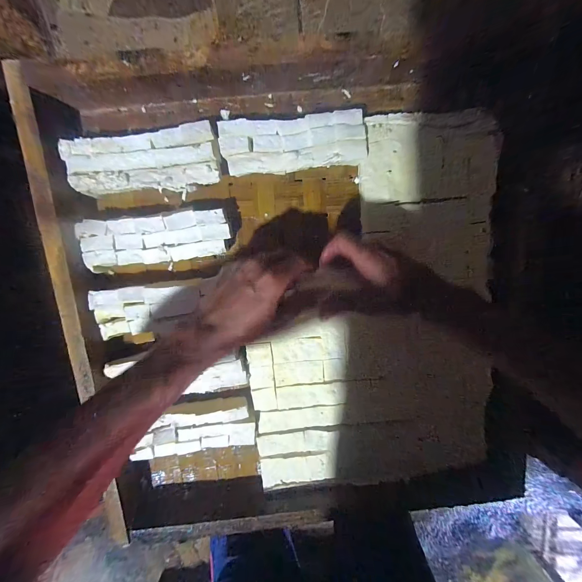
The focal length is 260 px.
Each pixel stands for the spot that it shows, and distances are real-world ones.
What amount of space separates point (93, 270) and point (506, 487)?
65.2 centimetres

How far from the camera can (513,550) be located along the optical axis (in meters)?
1.14

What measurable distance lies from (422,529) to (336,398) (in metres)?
1.32

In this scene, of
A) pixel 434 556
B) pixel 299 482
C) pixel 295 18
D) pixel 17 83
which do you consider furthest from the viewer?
pixel 434 556

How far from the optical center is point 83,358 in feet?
1.07

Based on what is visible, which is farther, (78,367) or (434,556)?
(434,556)

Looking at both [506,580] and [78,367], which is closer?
[78,367]

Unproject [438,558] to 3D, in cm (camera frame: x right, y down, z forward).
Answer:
(66.7, 120.9, 113.8)

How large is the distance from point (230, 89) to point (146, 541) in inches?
65.74

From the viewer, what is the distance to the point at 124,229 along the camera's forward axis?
1.054 feet

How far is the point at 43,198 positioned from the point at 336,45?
14.34 inches

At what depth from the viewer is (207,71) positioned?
0.30 metres

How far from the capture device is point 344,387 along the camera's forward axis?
369mm

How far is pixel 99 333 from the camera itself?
34.1 centimetres

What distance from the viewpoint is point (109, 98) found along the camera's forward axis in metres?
0.33

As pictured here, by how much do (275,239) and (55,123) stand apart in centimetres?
28.2

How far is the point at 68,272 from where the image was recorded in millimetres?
313

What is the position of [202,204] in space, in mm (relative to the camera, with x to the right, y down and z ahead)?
(-115, -112, 351)

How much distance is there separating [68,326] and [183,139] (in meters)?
0.26

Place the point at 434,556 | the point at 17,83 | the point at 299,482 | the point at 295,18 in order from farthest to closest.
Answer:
the point at 434,556, the point at 299,482, the point at 295,18, the point at 17,83

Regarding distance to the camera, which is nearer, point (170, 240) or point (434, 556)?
point (170, 240)

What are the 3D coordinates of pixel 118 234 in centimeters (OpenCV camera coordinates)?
(-20.7, -6.6, 32.2)

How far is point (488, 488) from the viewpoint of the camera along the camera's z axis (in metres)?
0.40
